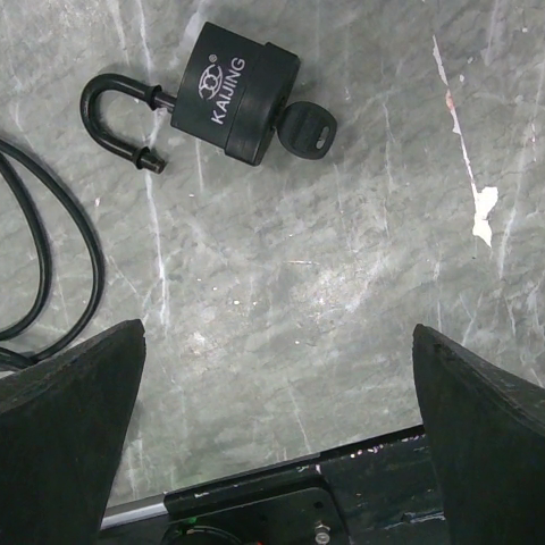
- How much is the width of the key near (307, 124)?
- Roughly 2.8 centimetres.
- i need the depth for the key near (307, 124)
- Roughly 24.2 centimetres.
